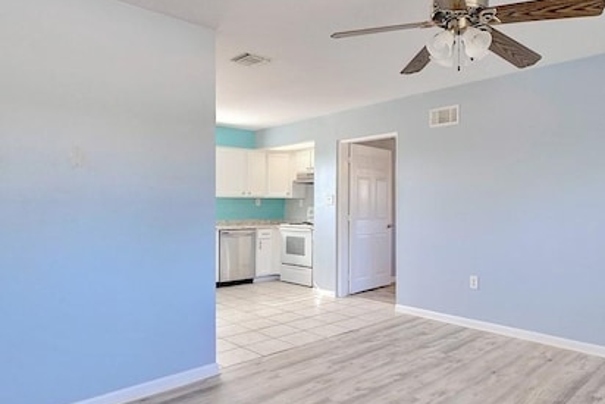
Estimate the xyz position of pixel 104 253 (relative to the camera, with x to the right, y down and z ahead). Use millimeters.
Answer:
(-1199, 319, 2742)

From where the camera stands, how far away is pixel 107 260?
2752mm

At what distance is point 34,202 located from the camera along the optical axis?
8.32 ft

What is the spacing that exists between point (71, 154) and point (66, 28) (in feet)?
2.43

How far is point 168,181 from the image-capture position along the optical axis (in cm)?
299

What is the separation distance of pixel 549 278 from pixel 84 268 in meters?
3.64

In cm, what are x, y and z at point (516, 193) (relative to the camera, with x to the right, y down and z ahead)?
(206, -8, 378)

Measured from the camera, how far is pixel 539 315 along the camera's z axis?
360 cm

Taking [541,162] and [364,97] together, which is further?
[364,97]

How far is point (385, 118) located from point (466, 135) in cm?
116

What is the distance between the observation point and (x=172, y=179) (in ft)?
9.88

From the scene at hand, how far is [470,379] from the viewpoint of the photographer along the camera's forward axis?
286cm

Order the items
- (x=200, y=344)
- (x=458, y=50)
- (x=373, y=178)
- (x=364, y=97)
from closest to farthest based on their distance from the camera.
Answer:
(x=458, y=50)
(x=200, y=344)
(x=364, y=97)
(x=373, y=178)

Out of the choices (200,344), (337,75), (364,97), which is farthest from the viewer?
(364,97)

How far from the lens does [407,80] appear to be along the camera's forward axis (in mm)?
4150

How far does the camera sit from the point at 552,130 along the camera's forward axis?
3532mm

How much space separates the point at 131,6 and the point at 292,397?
2.74 metres

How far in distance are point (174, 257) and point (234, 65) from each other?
6.18 ft

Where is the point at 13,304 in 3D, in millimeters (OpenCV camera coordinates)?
(-1540, 559, 2462)

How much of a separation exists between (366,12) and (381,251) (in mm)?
4200

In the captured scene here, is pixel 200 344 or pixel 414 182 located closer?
pixel 200 344

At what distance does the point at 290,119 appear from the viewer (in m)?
6.38

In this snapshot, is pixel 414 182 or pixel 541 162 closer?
pixel 541 162
